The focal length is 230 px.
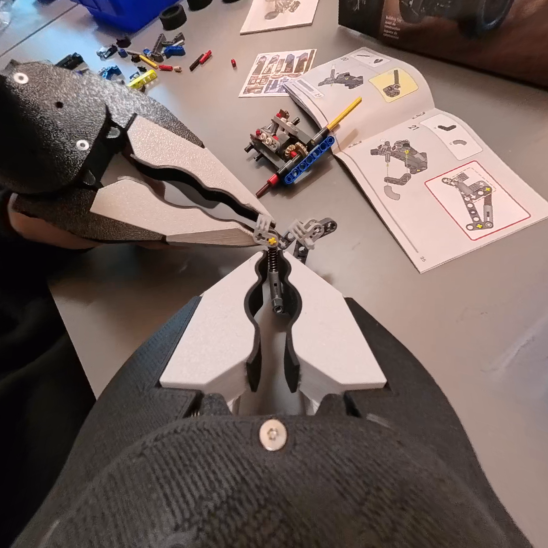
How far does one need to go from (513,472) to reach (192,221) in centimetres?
21.9

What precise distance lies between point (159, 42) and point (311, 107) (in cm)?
31.7

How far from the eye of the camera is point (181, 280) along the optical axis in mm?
202

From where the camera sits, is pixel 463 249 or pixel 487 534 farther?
pixel 463 249

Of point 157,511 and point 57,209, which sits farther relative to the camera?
point 57,209

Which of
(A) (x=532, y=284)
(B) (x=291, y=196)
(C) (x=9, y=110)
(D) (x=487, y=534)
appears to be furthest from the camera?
(B) (x=291, y=196)

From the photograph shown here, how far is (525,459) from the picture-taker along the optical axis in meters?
0.122

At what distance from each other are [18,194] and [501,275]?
0.938ft

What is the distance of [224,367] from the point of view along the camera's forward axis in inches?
2.66

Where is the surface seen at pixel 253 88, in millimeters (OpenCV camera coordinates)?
(-25, -228, 283)

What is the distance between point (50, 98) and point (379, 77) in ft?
0.862

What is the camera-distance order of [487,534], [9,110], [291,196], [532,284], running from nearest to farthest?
[487,534] < [9,110] < [532,284] < [291,196]

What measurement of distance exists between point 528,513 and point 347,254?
0.163 meters

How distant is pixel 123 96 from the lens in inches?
5.26

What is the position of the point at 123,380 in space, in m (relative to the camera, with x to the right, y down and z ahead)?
(-0.042, 0.029, 0.064)

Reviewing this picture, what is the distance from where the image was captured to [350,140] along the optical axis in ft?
0.717

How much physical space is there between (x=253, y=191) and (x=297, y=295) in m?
0.159

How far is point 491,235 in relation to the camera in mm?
166

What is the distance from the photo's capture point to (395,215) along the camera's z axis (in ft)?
0.603

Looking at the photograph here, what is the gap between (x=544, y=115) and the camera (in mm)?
192

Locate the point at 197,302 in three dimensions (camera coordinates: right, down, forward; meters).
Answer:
(-0.030, 0.011, 0.091)

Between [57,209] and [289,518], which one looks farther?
[57,209]

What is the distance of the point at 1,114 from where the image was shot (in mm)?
115
